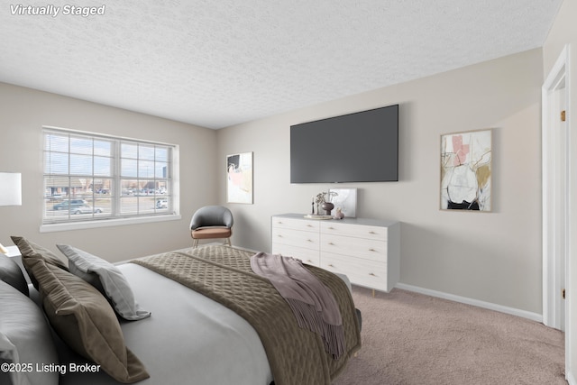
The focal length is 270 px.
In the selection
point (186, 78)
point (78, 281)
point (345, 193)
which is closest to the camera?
point (78, 281)

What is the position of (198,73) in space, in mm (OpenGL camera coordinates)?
(-1000, 1327, -2975)

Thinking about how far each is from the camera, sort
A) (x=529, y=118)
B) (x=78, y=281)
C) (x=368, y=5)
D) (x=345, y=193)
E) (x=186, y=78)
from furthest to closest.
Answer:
1. (x=345, y=193)
2. (x=186, y=78)
3. (x=529, y=118)
4. (x=368, y=5)
5. (x=78, y=281)

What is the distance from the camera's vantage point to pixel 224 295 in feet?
4.86

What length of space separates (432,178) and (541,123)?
1.02m

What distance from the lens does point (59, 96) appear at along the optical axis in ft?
11.9

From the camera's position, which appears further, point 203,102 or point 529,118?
point 203,102

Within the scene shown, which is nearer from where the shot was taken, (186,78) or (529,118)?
(529,118)

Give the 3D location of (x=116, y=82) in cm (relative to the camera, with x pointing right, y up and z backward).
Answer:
(-206, 132, -320)

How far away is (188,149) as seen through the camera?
17.0 feet

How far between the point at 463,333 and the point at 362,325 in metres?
0.84

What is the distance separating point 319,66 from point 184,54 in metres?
1.36

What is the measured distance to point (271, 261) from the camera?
2.15m

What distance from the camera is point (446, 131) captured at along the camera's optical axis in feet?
9.71

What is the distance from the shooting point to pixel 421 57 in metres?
2.65

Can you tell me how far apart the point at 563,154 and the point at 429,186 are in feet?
3.64

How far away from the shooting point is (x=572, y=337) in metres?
1.65

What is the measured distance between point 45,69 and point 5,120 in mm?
987

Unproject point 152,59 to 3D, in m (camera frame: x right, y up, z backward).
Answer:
(-1.34, 1.32, -2.63)

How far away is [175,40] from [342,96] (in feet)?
7.33

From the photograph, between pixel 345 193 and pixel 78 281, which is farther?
pixel 345 193

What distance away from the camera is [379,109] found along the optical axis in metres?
3.39

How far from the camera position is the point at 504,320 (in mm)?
2500
